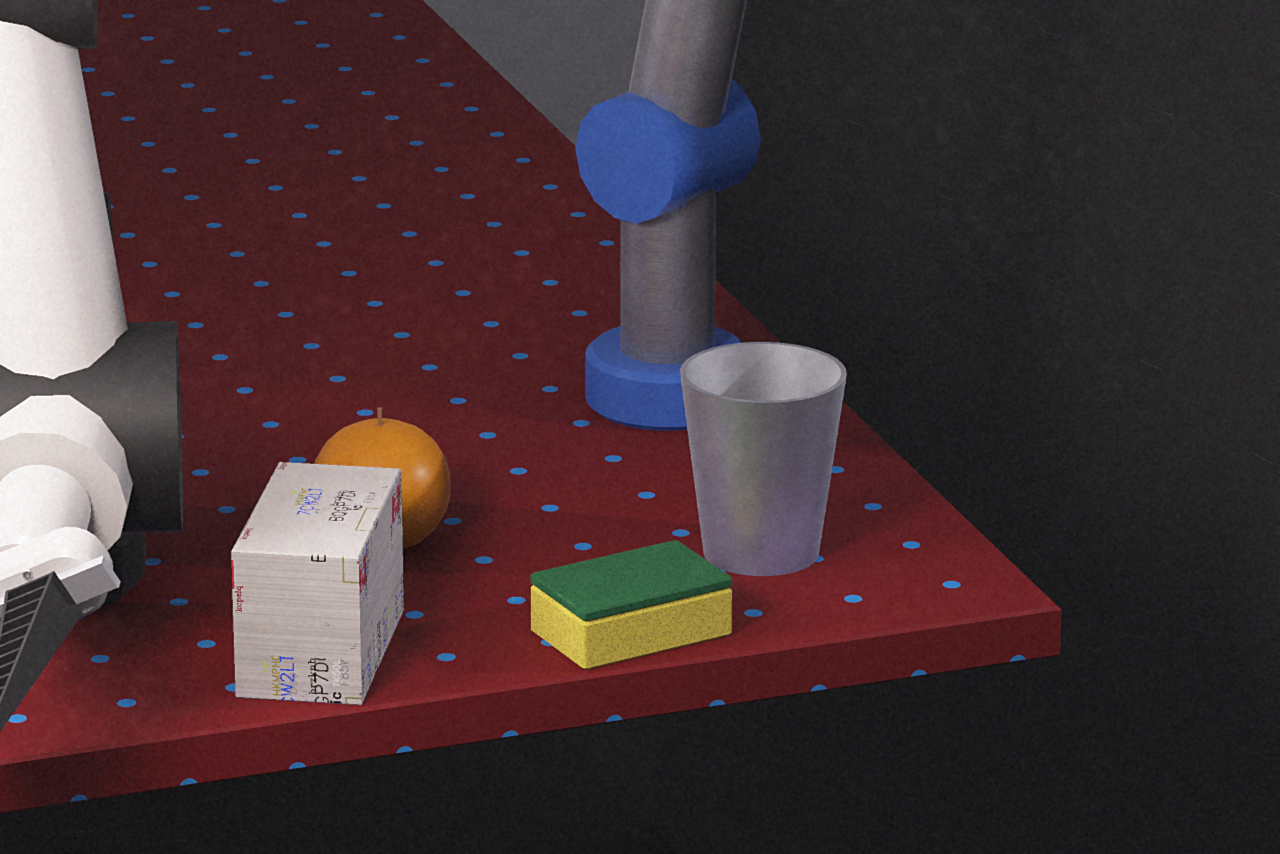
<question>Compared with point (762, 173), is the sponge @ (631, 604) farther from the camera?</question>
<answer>No</answer>
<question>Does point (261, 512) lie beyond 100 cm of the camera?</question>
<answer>Yes</answer>
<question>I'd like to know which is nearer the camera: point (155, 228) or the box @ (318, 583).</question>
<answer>box @ (318, 583)</answer>
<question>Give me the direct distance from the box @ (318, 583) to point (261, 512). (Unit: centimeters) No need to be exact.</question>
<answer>7</answer>
